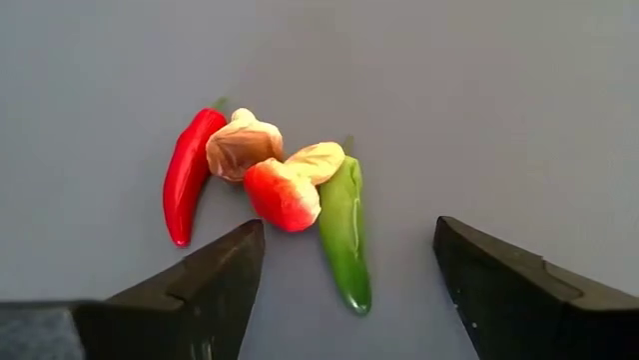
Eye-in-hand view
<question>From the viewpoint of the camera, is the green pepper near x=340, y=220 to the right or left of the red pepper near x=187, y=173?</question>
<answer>right</answer>
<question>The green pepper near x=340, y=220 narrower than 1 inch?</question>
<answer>yes</answer>
